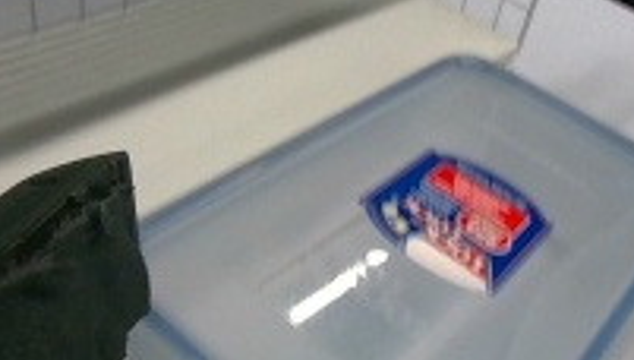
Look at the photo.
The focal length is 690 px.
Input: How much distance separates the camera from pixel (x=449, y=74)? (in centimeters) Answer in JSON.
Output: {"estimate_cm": 28.8}
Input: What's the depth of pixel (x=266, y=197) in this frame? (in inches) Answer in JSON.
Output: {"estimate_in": 8.5}
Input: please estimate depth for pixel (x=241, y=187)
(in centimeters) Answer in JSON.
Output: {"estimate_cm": 21.6}
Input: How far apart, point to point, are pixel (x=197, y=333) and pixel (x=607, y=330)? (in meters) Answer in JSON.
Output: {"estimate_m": 0.116}
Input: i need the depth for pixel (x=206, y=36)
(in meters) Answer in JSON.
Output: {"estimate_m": 0.380}
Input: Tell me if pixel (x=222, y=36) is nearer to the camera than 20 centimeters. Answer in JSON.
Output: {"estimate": false}
